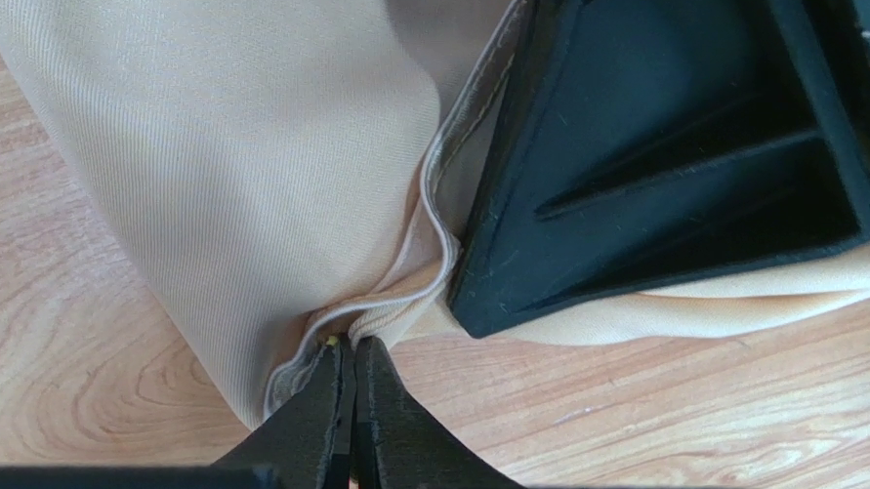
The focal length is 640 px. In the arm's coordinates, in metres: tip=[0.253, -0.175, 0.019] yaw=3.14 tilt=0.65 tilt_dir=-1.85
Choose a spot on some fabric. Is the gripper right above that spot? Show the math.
Fabric: at (257, 58)
Going straight down, the gripper lands at: (346, 335)
Error right in the picture ~ -0.021 m
Error up in the picture ~ 0.066 m
Picture right, in the arm's axes = (cos(yaw), sin(yaw)) = (cos(3.14), sin(3.14)) = (-1.000, 0.002)
Picture up, in the arm's axes = (-sin(yaw), cos(yaw)) = (-0.002, -1.000)
Move = error right * picture right + error up * picture up = -0.021 * (-1.000, 0.002) + 0.066 * (-0.002, -1.000) = (0.021, -0.066) m
New position = tip + move = (0.253, -0.175) + (0.021, -0.066) = (0.274, -0.241) m
Distance to move = sqrt(0.021**2 + (-0.066)**2) = 0.069 m
Lined up (within 0.02 m)? 0.069 >= 0.02, so no
